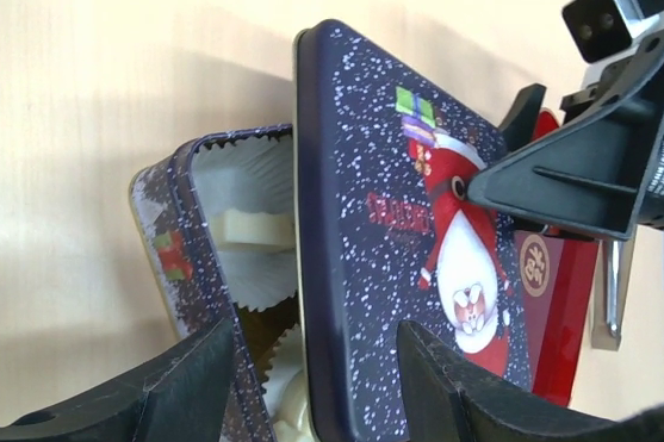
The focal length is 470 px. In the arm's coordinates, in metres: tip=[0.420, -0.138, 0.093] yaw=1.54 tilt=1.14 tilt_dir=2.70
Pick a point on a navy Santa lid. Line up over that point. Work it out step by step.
Navy Santa lid: pixel (366, 224)
Going straight down, the gripper lands at: (208, 328)
Error right in the image ≈ 0.030 m
Error up in the image ≈ 0.039 m
Image right, in the arm's axes = (cos(yaw), sin(yaw)) = (cos(1.54), sin(1.54)) = (0.031, 1.000)
Image up, in the arm's axes = (-sin(yaw), cos(yaw)) = (-1.000, 0.031)
Move = error right · image right + error up · image up = 0.030 · (0.031, 1.000) + 0.039 · (-1.000, 0.031) = (-0.038, 0.031) m
New position = tip + move = (0.420, -0.138) + (-0.038, 0.031) = (0.382, -0.107) m
Length of the move = √((-0.038)² + 0.031²) = 0.049 m
Lined up to begin with (within 0.02 m)? 0.049 ≥ 0.02, so no
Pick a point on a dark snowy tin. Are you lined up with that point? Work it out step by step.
Dark snowy tin: pixel (169, 248)
Going straight down, the gripper lands at: (208, 328)
Error right in the image ≈ -0.028 m
Error up in the image ≈ 0.030 m
Image right, in the arm's axes = (cos(yaw), sin(yaw)) = (cos(1.54), sin(1.54)) = (0.031, 1.000)
Image up, in the arm's axes = (-sin(yaw), cos(yaw)) = (-1.000, 0.031)
Move = error right · image right + error up · image up = -0.028 · (0.031, 1.000) + 0.030 · (-1.000, 0.031) = (-0.031, -0.027) m
New position = tip + move = (0.420, -0.138) + (-0.031, -0.027) = (0.389, -0.165) m
Length of the move = √((-0.031)² + (-0.027)²) = 0.041 m
Lined up (within 0.02 m)? 0.041 ≥ 0.02, so no
